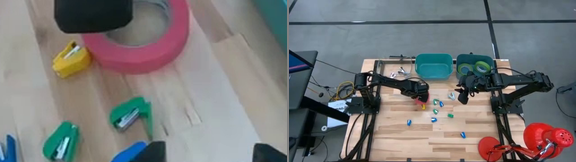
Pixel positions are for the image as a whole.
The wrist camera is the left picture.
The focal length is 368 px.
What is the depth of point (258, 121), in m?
0.364
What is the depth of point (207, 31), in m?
0.410
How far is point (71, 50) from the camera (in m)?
0.386
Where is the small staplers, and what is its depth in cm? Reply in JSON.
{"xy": [59, 143], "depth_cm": 34.3}
